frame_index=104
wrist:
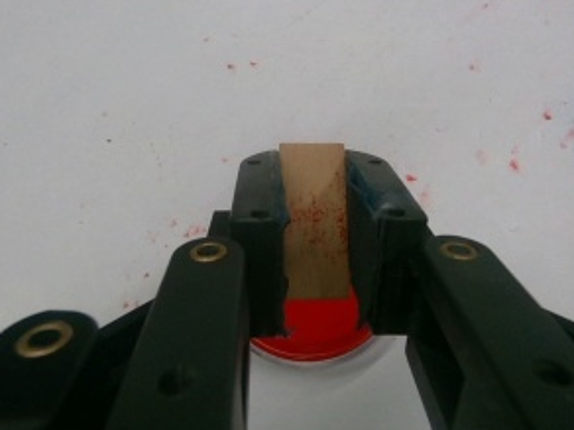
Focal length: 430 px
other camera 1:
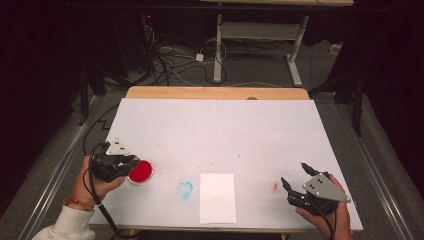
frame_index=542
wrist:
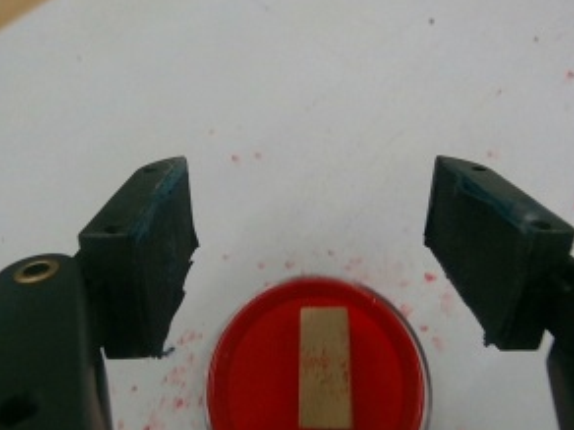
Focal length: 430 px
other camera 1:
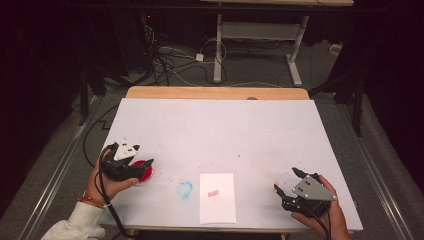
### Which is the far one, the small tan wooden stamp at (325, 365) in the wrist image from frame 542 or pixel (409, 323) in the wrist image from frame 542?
Pixel (409, 323) in the wrist image from frame 542.

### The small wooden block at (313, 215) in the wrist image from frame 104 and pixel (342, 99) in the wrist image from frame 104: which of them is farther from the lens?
Pixel (342, 99) in the wrist image from frame 104.

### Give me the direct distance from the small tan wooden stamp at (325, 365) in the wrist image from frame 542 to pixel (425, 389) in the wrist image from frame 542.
Around 4 cm.

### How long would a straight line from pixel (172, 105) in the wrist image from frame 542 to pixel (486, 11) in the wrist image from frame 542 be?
Around 18 cm.

